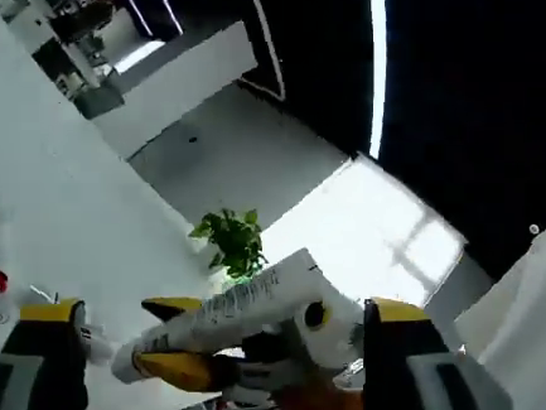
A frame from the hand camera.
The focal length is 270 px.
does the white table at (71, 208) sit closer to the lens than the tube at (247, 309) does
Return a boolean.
false
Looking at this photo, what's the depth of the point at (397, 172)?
2.85 metres
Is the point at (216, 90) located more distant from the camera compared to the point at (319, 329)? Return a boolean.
true
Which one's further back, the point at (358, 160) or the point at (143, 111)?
the point at (358, 160)
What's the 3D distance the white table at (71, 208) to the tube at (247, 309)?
0.50 metres
